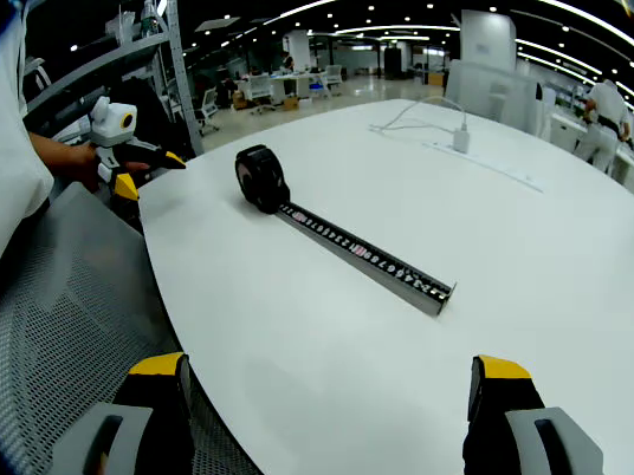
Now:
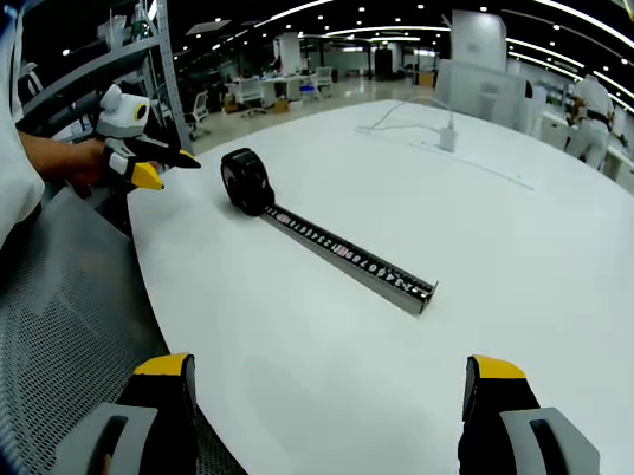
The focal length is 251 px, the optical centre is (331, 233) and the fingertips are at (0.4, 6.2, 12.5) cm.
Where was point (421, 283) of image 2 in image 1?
[439, 284]
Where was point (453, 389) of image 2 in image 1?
[461, 390]
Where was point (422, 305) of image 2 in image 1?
[441, 306]
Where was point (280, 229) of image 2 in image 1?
[297, 228]
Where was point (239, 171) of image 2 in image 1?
[255, 168]
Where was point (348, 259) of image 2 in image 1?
[366, 259]
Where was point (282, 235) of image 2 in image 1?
[297, 234]
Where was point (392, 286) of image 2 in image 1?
[410, 287]
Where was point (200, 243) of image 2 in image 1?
[211, 240]
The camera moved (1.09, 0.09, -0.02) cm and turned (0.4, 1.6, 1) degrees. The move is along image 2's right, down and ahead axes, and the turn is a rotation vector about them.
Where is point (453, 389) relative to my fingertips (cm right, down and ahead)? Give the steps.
In image 1: (461, 390)
Lens distortion: too large to triangulate
Depth ≈ 14.1 cm
Right of the camera ≈ 8.9 cm
Down from the camera ≈ 11.4 cm
Offset = (right, down, depth) − fingertips = (8.9, 11.4, 14.1) − (0.4, 6.2, 12.5) = (8.5, 5.2, 1.6) cm
Between the fingers? no
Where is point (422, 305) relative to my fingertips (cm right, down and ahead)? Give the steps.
In image 1: (441, 306)
Lens distortion: too large to triangulate
Depth ≈ 19.3 cm
Right of the camera ≈ 7.6 cm
Down from the camera ≈ 6.0 cm
Offset = (right, down, depth) − fingertips = (7.6, 6.0, 19.3) − (0.4, 6.2, 12.5) = (7.2, -0.2, 6.8) cm
Between the fingers? no
